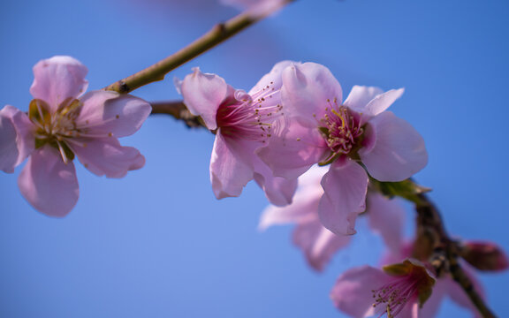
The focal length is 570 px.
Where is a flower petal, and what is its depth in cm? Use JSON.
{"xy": [112, 113], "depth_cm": 12.3}
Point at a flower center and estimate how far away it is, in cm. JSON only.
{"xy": [249, 114], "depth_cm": 13.2}
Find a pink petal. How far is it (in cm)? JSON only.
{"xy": [343, 196], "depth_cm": 12.3}
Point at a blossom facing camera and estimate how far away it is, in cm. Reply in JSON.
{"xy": [341, 140], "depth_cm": 12.6}
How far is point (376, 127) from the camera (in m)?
0.122
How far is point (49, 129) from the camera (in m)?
0.124
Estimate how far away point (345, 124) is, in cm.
12.7
